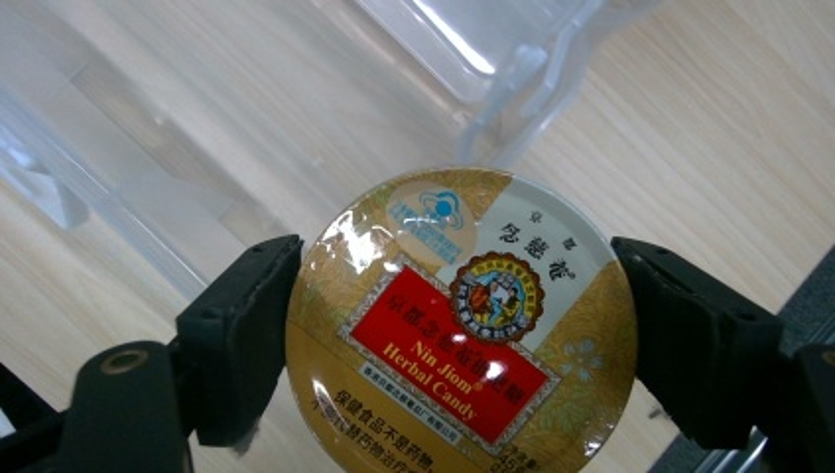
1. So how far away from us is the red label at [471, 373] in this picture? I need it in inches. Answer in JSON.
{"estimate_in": 2.8}
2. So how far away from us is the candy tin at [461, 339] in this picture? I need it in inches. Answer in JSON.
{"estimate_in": 2.8}
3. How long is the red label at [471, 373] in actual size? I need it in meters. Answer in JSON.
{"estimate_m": 0.030}
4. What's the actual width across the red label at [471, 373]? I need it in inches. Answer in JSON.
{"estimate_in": 0.5}
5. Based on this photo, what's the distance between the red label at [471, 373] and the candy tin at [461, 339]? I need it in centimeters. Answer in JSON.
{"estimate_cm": 0.6}
